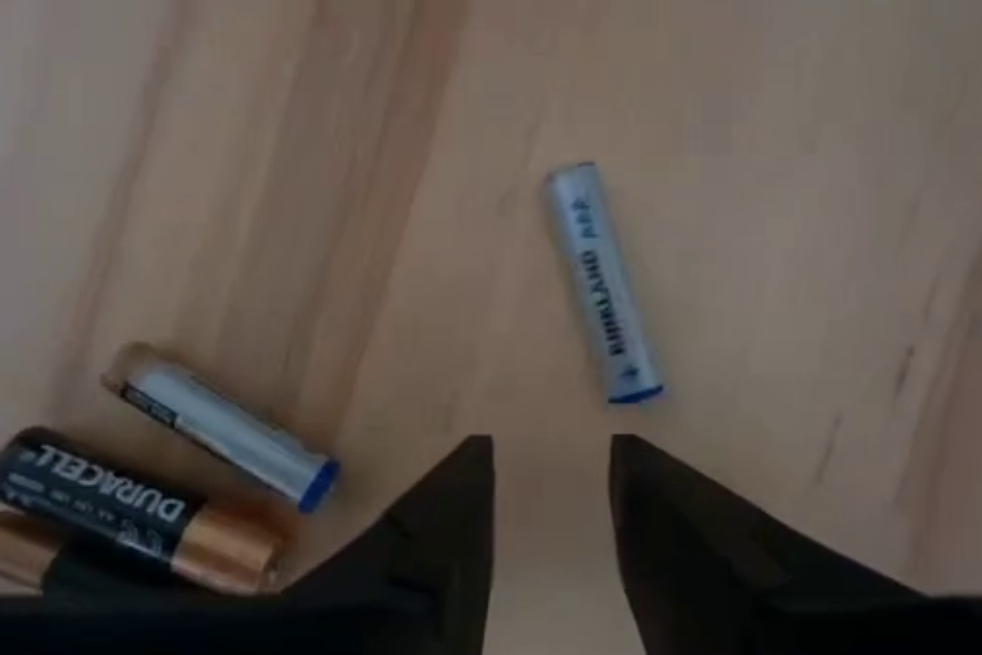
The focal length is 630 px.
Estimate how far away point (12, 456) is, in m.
0.10
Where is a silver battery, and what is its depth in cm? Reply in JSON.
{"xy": [603, 285], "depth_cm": 11.6}
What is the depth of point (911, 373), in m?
0.12
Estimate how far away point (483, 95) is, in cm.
11.7
